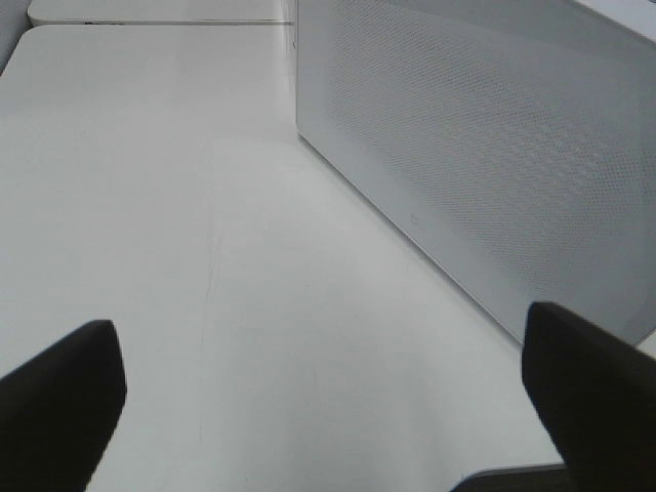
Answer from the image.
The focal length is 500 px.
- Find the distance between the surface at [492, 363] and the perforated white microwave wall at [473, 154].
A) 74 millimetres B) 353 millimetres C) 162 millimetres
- C
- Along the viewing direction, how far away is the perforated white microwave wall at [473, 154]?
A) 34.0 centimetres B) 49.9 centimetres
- A
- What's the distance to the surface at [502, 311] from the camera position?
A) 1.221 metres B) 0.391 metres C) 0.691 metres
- B
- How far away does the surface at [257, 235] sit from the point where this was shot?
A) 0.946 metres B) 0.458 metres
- B
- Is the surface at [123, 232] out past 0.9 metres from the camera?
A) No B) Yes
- A
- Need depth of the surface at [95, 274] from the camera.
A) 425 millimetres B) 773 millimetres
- A
